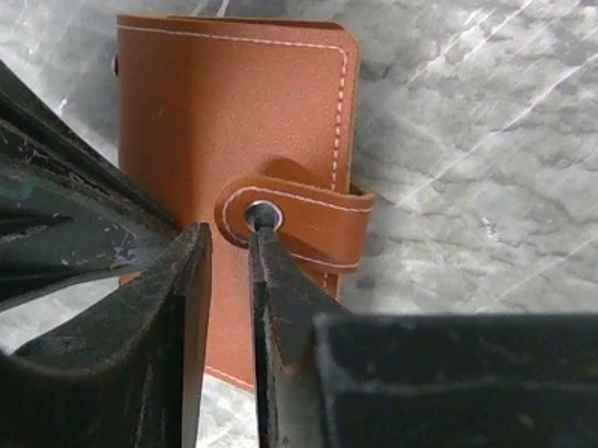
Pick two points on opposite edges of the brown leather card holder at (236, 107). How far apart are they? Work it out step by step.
Actual span ≈ 10.4 cm
Edges: (243, 19), (249, 388)
Span in pixels = √((249 − 243)² + (388 − 19)²) = 369 px
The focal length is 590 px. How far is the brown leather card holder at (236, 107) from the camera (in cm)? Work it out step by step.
Distance from the camera = focal length × actual span / span in pixels = 590 × 10.4 / 369 = 16.6 cm
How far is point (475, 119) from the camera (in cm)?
14.8
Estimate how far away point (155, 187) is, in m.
0.176
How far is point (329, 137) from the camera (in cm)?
14.3
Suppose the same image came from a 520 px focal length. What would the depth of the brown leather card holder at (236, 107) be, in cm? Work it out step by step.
Distance from the camera = focal length × actual span / span in pixels = 520 × 10.4 / 369 = 14.7 cm
